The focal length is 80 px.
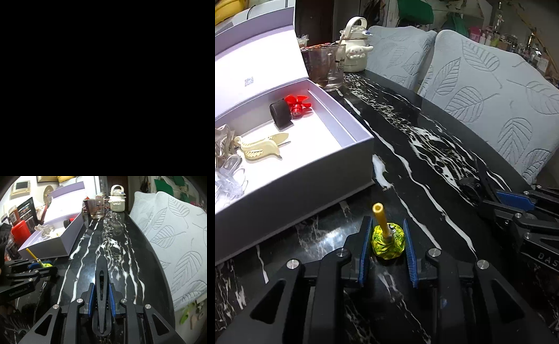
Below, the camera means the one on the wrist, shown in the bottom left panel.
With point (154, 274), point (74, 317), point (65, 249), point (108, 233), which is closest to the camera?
point (74, 317)

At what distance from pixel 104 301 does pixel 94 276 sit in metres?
0.060

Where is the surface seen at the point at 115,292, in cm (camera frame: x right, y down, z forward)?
(1.7, 3.4, 9.3)

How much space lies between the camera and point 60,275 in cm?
15.4

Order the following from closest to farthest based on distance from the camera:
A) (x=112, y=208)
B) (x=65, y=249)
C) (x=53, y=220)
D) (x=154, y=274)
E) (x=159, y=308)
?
(x=159, y=308), (x=154, y=274), (x=65, y=249), (x=53, y=220), (x=112, y=208)

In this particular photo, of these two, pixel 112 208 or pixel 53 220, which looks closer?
pixel 53 220

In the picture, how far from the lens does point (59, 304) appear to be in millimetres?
113

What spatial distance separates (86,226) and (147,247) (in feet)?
0.812

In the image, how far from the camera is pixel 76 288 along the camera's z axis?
0.133m

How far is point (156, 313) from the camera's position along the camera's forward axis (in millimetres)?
51

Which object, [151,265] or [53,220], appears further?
[53,220]

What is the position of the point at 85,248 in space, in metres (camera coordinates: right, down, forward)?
(-0.043, -0.041, 0.203)

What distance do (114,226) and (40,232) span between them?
354mm

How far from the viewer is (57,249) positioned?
0.574 ft

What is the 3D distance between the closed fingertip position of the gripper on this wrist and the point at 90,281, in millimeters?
26

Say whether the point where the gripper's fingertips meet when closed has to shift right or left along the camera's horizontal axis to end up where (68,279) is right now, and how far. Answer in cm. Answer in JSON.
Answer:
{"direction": "left", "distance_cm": 6.9}

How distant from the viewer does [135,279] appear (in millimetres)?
134

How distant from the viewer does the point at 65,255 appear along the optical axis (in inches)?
7.50

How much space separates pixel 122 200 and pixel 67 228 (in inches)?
15.35

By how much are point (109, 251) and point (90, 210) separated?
0.982 ft

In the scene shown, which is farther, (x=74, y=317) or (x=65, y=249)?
(x=65, y=249)

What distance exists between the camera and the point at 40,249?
0.168 meters

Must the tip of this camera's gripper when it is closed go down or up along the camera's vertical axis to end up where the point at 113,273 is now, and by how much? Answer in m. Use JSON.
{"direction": "up", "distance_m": 0.019}

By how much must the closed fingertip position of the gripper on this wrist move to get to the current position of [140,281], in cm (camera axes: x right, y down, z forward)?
(6.9, -0.5, 0.1)

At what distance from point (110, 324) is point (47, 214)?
20.64 inches

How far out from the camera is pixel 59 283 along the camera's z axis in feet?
0.462

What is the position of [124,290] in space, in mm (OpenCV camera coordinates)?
(37, 43, 124)
